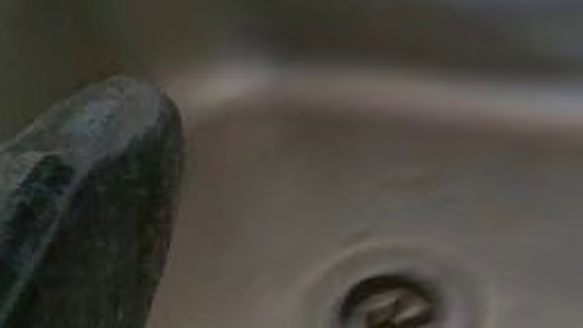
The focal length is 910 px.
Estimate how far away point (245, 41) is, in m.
0.52
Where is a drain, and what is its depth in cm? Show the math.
Position in the image: (392, 308)
Edge pixels: (317, 317), (473, 317)
Size in pixels = 473 - 317 = 156 px
Real size: about 7.2 cm
Depth = focal length * real size / size in pixels = 910 * 7.2 / 156 = 42.0 cm
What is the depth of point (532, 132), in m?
0.48
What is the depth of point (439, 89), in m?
0.50
